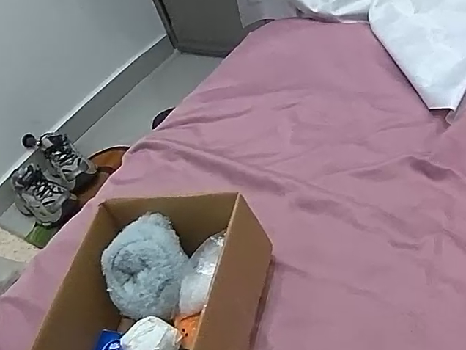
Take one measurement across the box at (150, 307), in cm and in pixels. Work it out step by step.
Physical size ≈ 18.5 cm
Edges: (60, 285), (254, 333)
Size in the image = sqrt((254 - 60)^2 + (333 - 285)^2) = 200 px
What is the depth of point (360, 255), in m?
0.507
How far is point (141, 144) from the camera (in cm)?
75.0
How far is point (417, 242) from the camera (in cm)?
49.5
